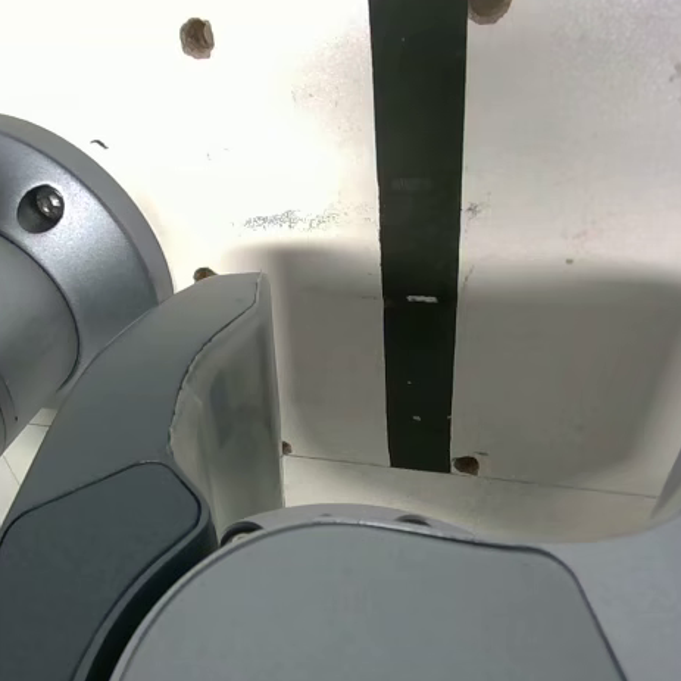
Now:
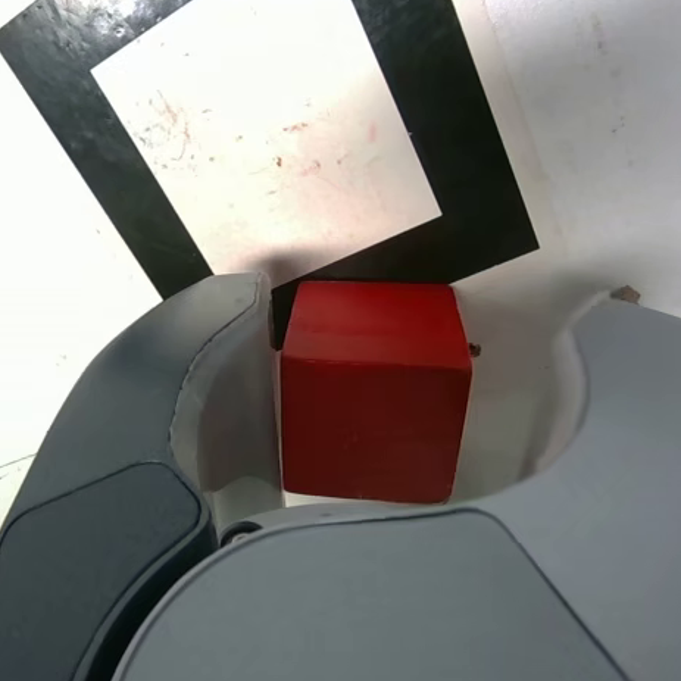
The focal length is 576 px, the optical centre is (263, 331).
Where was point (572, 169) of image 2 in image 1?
out of view
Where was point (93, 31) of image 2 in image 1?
out of view
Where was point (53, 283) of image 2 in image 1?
out of view
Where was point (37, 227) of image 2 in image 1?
out of view
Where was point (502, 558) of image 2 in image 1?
on the gripper
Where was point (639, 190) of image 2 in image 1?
out of view
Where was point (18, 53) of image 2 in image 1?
out of view
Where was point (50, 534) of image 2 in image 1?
on the gripper
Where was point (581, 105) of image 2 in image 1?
out of view
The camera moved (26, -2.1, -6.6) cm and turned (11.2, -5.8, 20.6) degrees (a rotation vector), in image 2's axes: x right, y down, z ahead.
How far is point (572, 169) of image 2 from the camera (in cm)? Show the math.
In image 1: out of view, so can't triangulate
Depth ≈ 13.2 cm
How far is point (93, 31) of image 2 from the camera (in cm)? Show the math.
In image 1: out of view, so can't triangulate
Depth ≈ 13.4 cm
